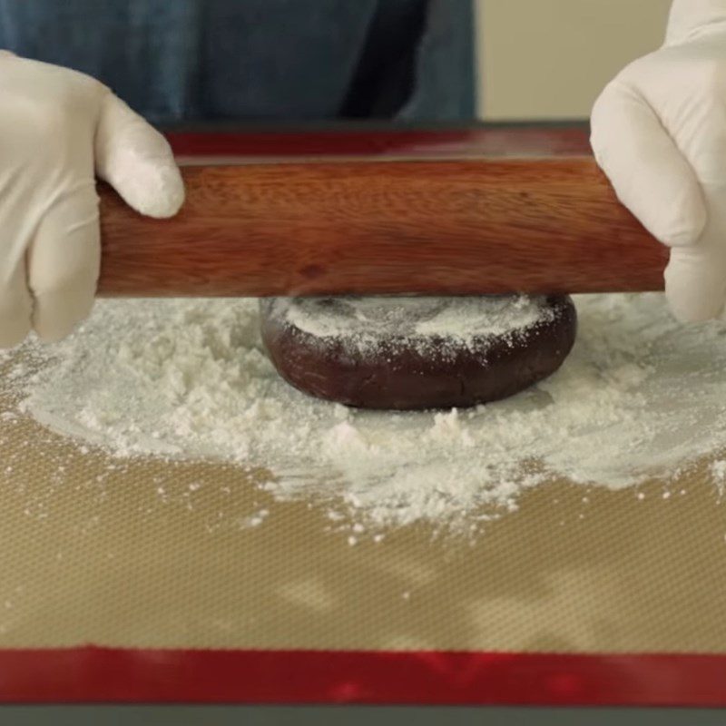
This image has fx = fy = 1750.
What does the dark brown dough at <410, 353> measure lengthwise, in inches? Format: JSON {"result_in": 4.8}
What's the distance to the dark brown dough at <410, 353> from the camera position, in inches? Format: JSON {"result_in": 27.5}
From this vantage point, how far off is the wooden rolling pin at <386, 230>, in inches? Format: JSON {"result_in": 26.9}
